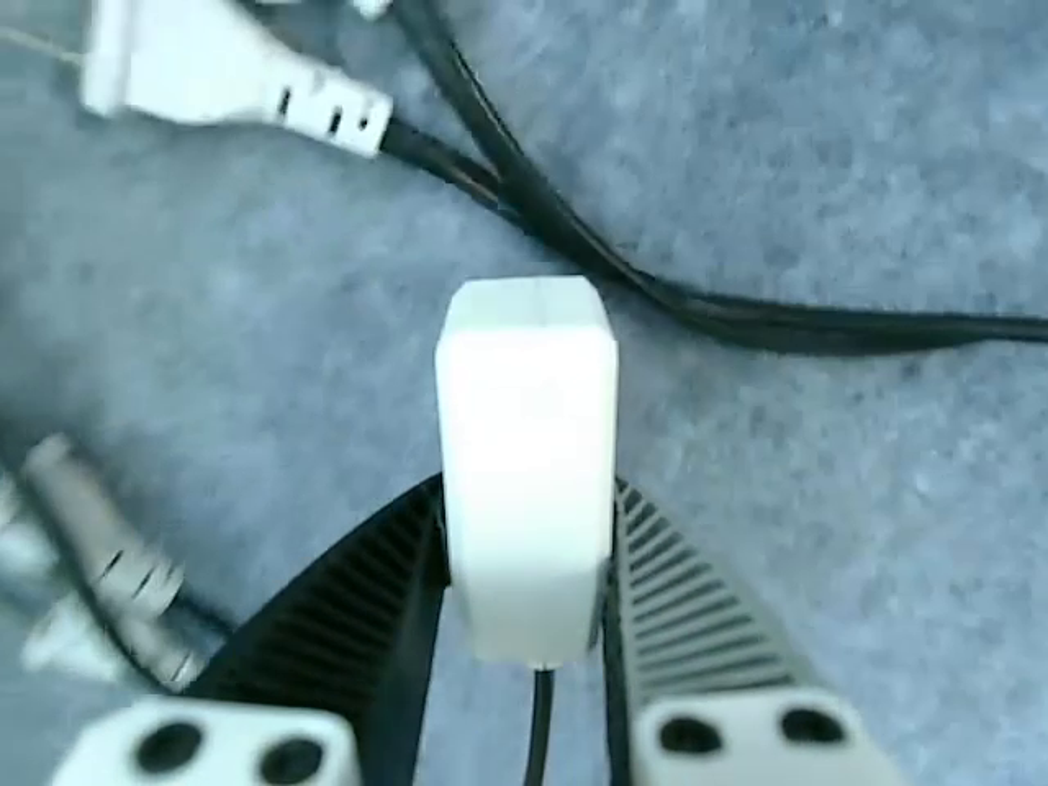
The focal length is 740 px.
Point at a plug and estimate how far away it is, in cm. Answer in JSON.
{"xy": [526, 351], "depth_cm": 9.3}
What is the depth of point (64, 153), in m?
0.116
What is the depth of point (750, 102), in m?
0.117
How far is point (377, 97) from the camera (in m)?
0.108
